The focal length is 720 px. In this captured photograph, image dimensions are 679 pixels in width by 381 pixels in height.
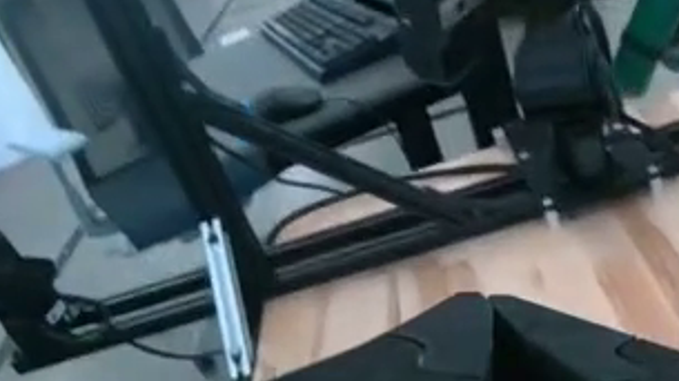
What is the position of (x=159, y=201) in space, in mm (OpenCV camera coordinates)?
(-478, 31, 2013)

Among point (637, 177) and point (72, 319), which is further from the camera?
point (72, 319)

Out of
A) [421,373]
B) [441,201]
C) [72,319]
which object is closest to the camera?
[421,373]

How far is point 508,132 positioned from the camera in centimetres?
83.2

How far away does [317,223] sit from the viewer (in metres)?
0.850

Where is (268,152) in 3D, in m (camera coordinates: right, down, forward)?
(-0.065, -0.035, 0.693)

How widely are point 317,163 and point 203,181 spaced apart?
4.27 inches

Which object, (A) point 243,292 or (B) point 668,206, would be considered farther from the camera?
(A) point 243,292

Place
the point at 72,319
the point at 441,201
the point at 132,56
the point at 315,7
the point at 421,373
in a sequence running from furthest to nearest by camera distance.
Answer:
1. the point at 315,7
2. the point at 72,319
3. the point at 441,201
4. the point at 132,56
5. the point at 421,373

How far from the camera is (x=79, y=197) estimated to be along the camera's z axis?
211.6 centimetres

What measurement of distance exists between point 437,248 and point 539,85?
192 millimetres

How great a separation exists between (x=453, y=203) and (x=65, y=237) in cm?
278.6

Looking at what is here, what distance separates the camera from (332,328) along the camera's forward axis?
0.683 meters

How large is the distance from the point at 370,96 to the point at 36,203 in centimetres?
308.9

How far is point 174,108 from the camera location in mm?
668

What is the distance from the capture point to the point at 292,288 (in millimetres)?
763

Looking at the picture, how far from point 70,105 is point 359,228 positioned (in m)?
1.601

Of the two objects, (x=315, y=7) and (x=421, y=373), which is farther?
(x=315, y=7)

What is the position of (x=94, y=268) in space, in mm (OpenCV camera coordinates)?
(-911, 295, 2831)

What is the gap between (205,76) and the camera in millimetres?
1302

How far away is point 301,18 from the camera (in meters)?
1.333

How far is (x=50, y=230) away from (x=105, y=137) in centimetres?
128.9

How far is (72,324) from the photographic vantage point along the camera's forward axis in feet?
2.707
